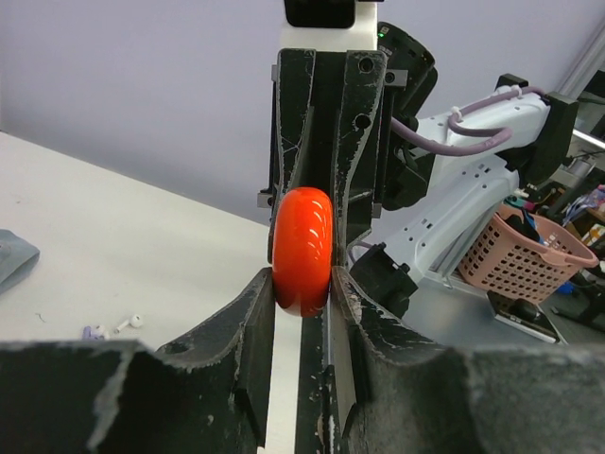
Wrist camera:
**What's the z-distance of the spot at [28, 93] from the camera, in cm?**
70.8

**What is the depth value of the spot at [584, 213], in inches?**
140.6

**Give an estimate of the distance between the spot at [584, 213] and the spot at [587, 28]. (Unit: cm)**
367.9

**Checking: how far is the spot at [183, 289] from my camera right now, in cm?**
52.0

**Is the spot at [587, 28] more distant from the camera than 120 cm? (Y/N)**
N

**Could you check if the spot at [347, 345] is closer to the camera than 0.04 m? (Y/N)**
N

